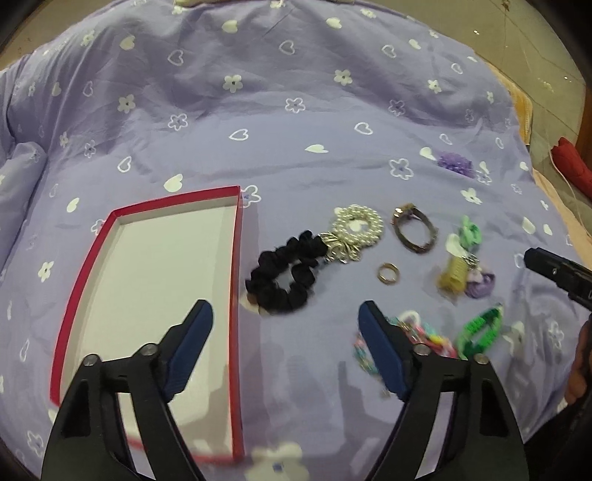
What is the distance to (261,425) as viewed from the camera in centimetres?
12.7

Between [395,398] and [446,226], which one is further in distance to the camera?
[446,226]

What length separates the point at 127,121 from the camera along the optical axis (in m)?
0.35

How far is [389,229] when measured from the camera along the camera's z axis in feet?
0.82

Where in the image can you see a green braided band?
(480,329)

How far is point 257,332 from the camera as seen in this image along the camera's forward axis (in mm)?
181

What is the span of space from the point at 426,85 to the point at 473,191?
306mm

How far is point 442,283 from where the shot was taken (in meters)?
0.20

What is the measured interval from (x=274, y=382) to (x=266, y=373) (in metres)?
0.01

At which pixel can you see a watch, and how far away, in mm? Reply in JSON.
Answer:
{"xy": [415, 231], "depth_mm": 249}

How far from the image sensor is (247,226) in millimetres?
268

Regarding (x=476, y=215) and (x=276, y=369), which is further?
(x=476, y=215)

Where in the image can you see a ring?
(387, 273)

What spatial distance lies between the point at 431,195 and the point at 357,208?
5.46 inches

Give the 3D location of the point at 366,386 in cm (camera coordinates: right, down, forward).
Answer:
(6.1, 10.9, 14.3)

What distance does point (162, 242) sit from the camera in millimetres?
259

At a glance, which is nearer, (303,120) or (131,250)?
(131,250)

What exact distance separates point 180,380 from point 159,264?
0.658 ft

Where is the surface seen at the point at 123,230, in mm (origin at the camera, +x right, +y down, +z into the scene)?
(-241, -20, 279)

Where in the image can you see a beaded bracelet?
[421, 333]

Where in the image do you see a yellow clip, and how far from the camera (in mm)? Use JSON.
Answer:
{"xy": [453, 277], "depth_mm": 177}

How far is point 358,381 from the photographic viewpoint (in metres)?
0.15

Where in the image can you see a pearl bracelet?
(357, 227)
